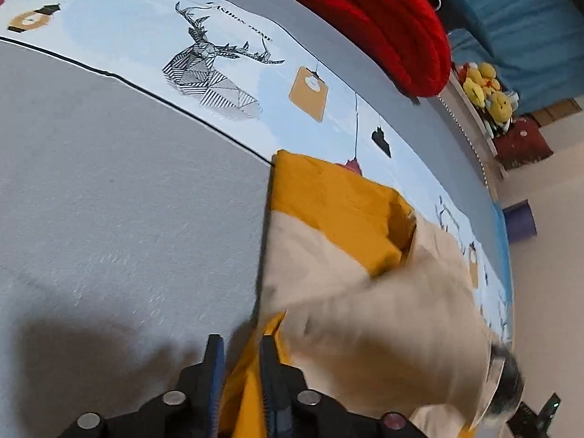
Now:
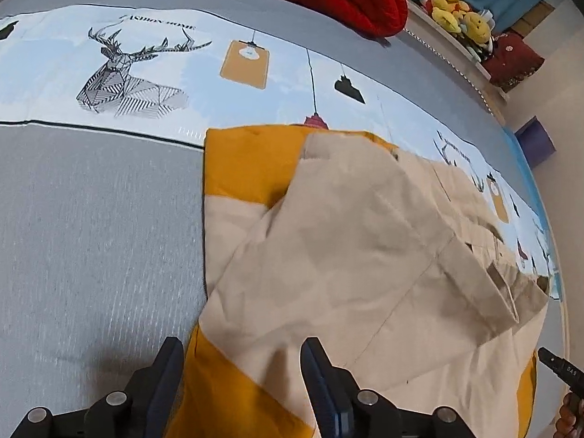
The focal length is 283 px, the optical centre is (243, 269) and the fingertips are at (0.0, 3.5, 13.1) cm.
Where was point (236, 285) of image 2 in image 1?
[297, 297]
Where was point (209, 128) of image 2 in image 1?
[281, 148]
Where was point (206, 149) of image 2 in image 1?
[277, 167]
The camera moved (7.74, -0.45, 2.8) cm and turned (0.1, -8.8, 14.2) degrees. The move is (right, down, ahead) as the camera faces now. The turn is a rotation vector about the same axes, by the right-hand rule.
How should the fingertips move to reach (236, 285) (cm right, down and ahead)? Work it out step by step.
Match in image 1: (297, 297)
Lens distortion: small
Without the rotation = (297, 297) rotated by (-0.1, 8.8, -14.2) degrees = (349, 278)
Parallax in x = 349 − 236 = 113 px
Pixels from centre = 349 − 243 = 106 px
Depth = (focal length × move right − pixels from centre × move ahead) / parallax = (283 × 7.74 − 106 × 2.8) / 113 = (2190.42 − 296.8) / 113 = 1893.62 / 113 = 16.8 cm
Right of the camera = (x − centre x) × depth / focal length = (236 − 243) × 16.8 / 283 = -0.4 cm
Down from the camera = (y − centre y) × depth / focal length = (285 − 269) × 16.8 / 283 = 0.9 cm
From the fingertips = (right, down, depth) − fingertips = (-0.4, 0.9, 16.8) − (0.0, 3.5, 13.1) = (-0.4, -2.6, 3.7) cm
If I closed now, would that point be between the fingertips? no
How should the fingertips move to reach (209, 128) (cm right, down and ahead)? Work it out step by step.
Match in image 1: (281, 148)
Lens distortion: large, but it mostly cancels out here
Without the rotation = (281, 148) rotated by (-0.1, 8.8, -14.2) degrees = (294, 134)
Parallax in x = 294 − 209 = 85 px
Pixels from centre = 294 − 243 = 51 px
Depth = (focal length × move right − pixels from centre × move ahead) / parallax = (283 × 7.74 − 51 × 2.8) / 85 = (2190.42 − 142.8) / 85 = 2047.62 / 85 = 24.1 cm
Right of the camera ≈ -3.2 cm
Down from the camera ≈ -13.3 cm
From the fingertips = (right, down, depth) − fingertips = (-3.2, -13.3, 24.1) − (0.0, 3.5, 13.1) = (-3.2, -16.8, 11.0) cm
If I closed now, would that point be between the fingertips? no
